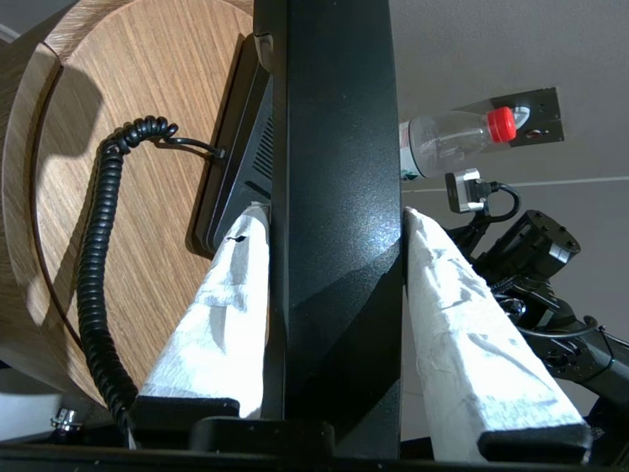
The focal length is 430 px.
* **lens-to-pixel 423,196 distance (centimeters):** 112.1
* **point-to-point distance pixel 152,339–pixel 141,301 (centimeters):** 3.4
* **closer one (pixel 69,75, pixel 224,158):** pixel 69,75
